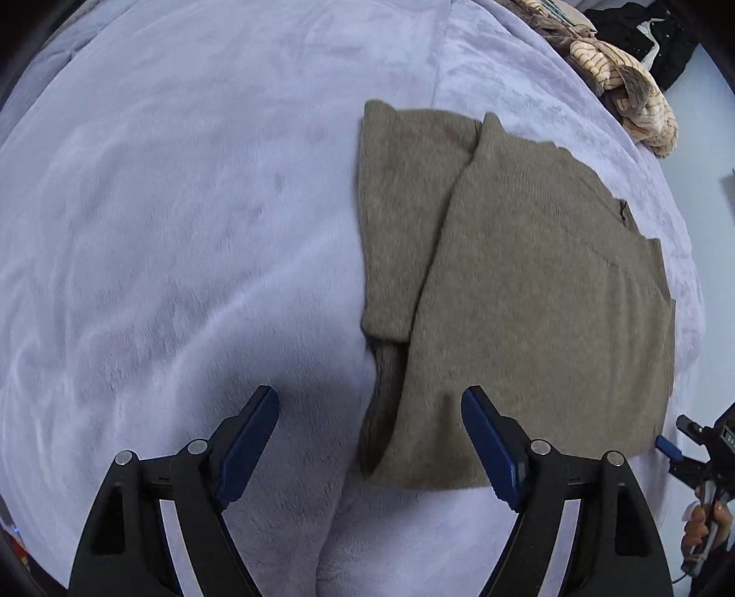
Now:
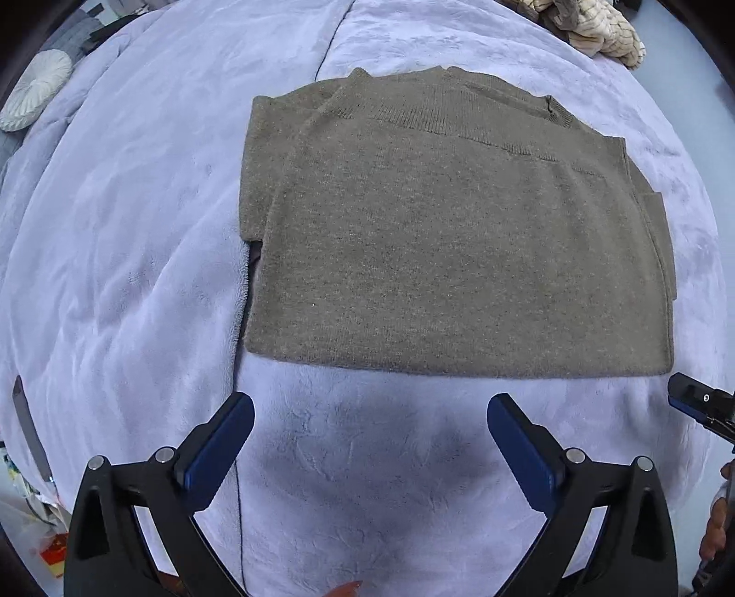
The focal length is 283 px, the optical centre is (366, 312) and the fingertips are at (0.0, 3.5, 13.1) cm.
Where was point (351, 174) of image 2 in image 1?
[507, 264]
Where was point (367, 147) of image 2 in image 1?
[521, 233]
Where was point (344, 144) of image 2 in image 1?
[500, 220]
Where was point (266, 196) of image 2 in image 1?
[411, 272]
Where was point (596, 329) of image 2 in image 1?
[628, 425]
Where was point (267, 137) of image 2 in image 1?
[394, 171]
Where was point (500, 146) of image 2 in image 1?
[601, 255]
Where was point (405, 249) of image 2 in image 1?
[543, 365]
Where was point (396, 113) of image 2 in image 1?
[538, 193]
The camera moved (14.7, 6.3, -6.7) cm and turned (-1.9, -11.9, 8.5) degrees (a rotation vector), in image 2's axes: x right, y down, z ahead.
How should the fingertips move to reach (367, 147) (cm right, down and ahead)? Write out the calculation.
Same point in image 1: (521, 233)
Lens distortion: too large to triangulate
Depth ≈ 23.1 cm
Right of the camera ≈ 0.2 cm
Down from the camera ≈ -15.3 cm
From the fingertips = (right, down, depth) - fingertips = (0.2, -15.3, 23.1) - (0.0, 3.5, 13.1) = (0.2, -18.8, 10.0) cm
Between the fingers? no
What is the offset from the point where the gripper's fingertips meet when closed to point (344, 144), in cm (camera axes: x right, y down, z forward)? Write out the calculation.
Same point in image 1: (500, 220)
Lens distortion: too large to triangulate
Depth ≈ 23.1 cm
Right of the camera ≈ -2.0 cm
Down from the camera ≈ -15.7 cm
From the fingertips = (right, down, depth) - fingertips = (-2.0, -15.7, 23.1) - (0.0, 3.5, 13.1) = (-2.0, -19.2, 10.0) cm
Between the fingers? no
